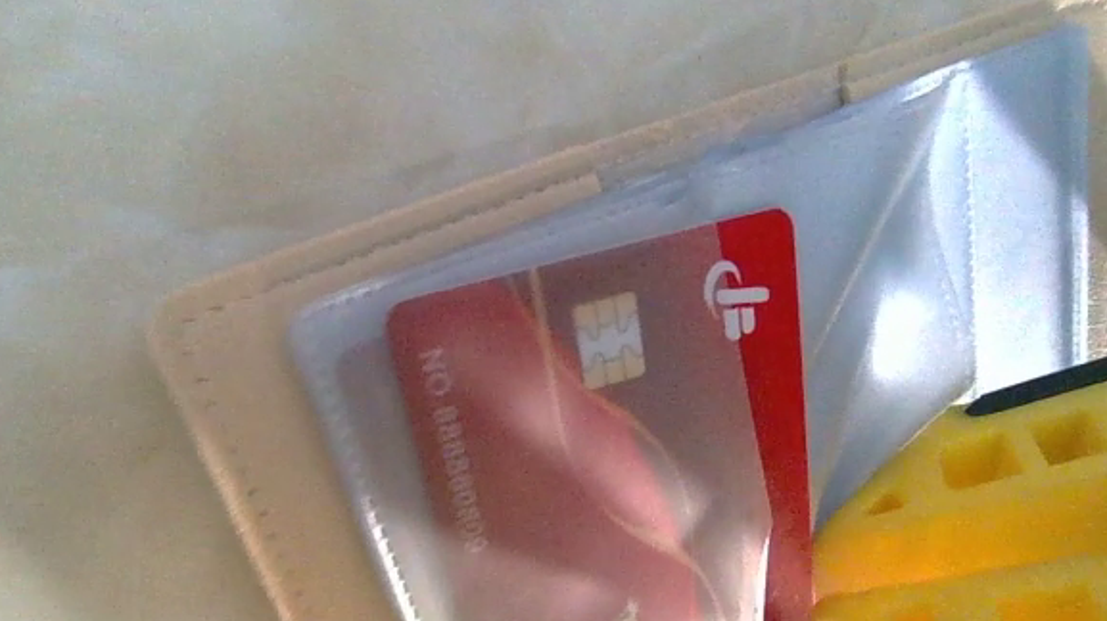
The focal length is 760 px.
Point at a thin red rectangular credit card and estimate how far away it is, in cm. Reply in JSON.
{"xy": [605, 403], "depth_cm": 9.7}
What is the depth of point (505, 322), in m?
0.091
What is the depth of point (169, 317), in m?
0.087
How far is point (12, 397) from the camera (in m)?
0.083
